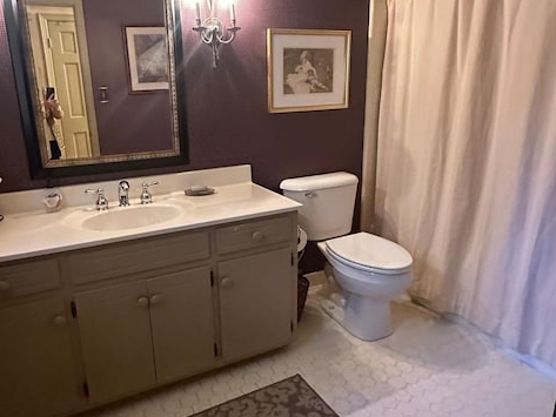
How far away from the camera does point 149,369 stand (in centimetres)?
175

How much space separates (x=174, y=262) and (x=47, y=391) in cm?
70

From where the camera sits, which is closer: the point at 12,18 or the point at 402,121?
the point at 12,18

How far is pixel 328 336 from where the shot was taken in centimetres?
234

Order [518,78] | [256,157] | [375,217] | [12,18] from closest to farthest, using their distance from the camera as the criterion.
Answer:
[12,18] → [518,78] → [256,157] → [375,217]

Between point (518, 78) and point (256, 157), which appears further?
point (256, 157)

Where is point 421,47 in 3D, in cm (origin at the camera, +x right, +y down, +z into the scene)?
(80, -91, 234)

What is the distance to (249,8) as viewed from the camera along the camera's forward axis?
7.00 feet

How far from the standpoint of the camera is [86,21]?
69.3 inches

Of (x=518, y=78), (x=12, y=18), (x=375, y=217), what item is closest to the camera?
(x=12, y=18)

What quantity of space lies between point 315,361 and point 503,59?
1.72m

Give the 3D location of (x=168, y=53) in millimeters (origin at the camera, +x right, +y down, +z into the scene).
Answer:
(-548, -776, 1961)

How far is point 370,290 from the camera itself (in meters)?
2.17

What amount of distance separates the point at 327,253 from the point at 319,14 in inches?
54.5

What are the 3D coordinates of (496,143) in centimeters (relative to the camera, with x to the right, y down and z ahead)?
(106, -32, 208)

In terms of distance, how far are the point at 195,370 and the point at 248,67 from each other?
1.58 metres

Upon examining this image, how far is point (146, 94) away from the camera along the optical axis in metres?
1.96

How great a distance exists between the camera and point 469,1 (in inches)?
81.9

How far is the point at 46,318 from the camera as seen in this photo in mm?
1481

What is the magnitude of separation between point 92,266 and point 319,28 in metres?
1.82

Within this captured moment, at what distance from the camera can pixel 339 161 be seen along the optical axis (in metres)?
2.69

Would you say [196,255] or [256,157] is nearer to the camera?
[196,255]

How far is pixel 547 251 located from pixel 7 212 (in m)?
2.47
